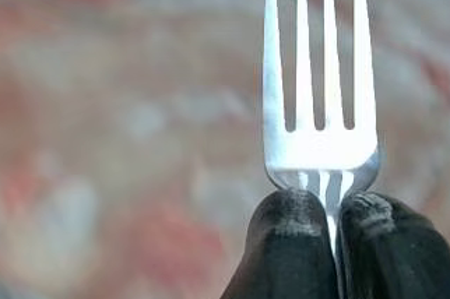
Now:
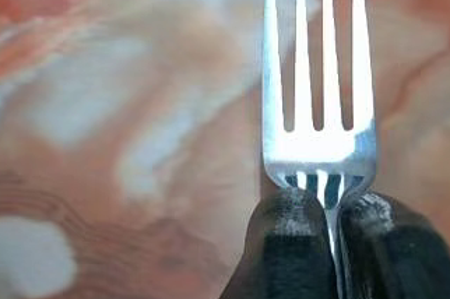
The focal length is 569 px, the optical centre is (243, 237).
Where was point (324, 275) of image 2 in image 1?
on the gripper
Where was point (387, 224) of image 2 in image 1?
on the gripper
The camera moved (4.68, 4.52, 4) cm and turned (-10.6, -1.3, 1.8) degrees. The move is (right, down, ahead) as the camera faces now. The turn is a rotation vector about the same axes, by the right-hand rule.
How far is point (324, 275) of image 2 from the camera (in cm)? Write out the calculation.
In image 1: it moves with the camera, so can't triangulate
Depth by eye ~ 7.2 cm
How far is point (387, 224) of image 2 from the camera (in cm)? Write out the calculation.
In image 1: it moves with the camera, so can't triangulate
Depth by eye ~ 7.9 cm
